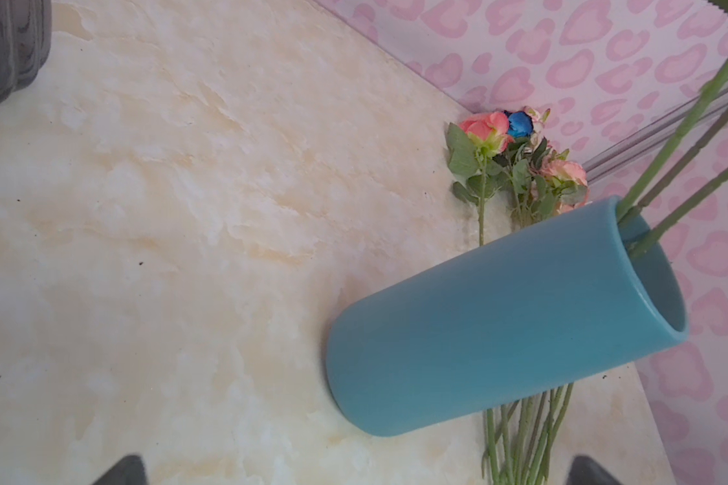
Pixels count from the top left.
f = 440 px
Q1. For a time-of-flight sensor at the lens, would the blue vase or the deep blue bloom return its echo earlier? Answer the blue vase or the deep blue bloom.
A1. the blue vase

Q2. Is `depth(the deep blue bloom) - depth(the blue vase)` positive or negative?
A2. positive

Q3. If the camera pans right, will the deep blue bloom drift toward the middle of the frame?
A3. yes

